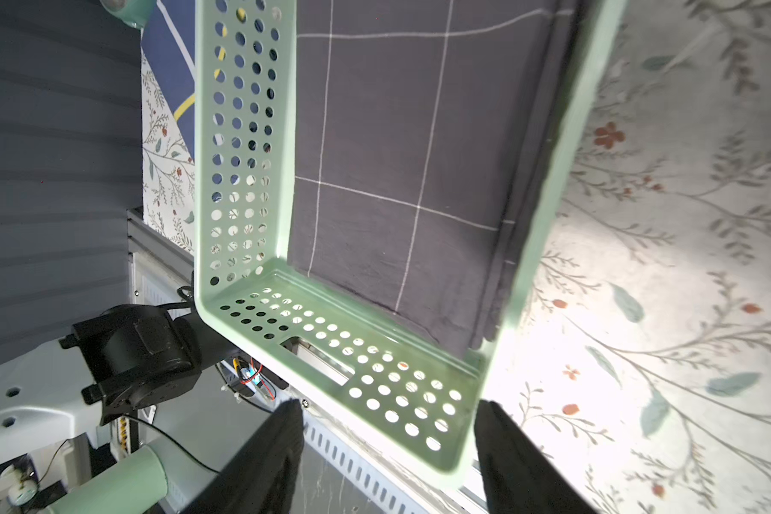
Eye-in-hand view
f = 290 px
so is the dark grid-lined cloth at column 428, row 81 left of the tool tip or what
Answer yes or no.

No.

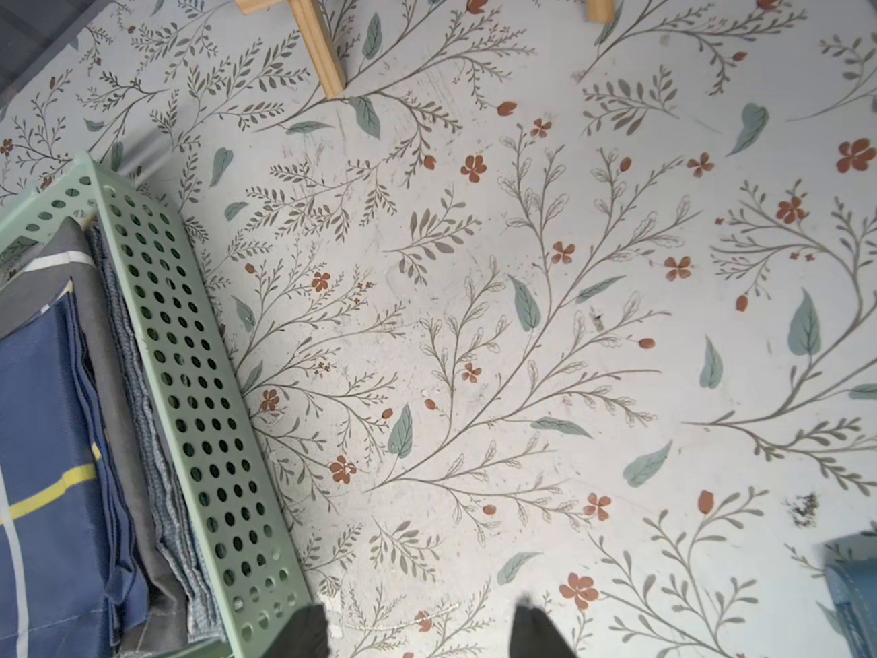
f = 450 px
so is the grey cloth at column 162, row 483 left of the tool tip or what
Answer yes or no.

Yes.

